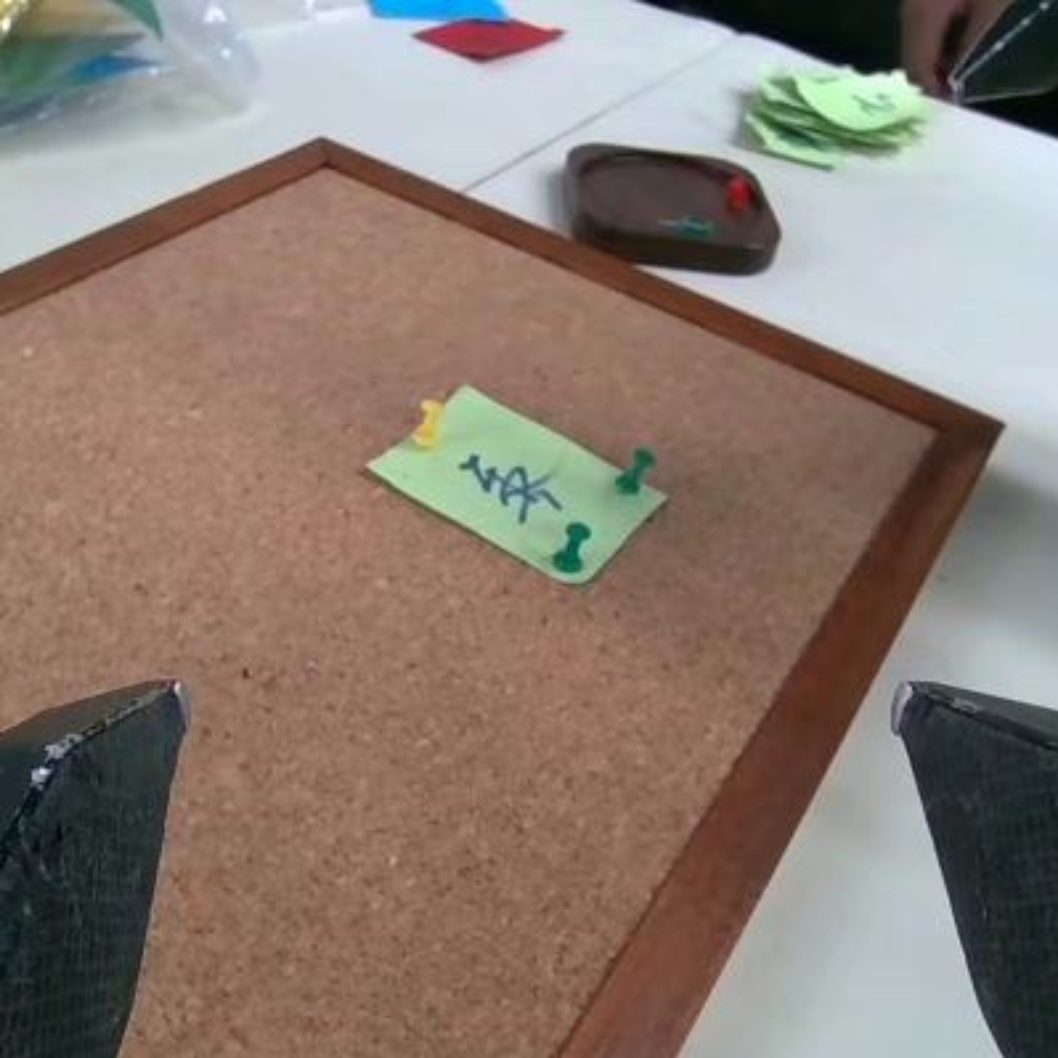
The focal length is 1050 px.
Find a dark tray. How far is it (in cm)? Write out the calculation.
Position in the image: (672, 208)
Edge pixels: (561, 194), (781, 227)
Size in pixels = sqrt((781 - 561)^2 + (227 - 194)^2) = 222 px
Real size: about 9.5 cm
Depth = focal length * real size / size in pixels = 1050 * 9.5 / 222 = 44.9 cm
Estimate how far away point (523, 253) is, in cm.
39.9
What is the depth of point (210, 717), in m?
0.232
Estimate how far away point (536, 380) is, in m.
0.339
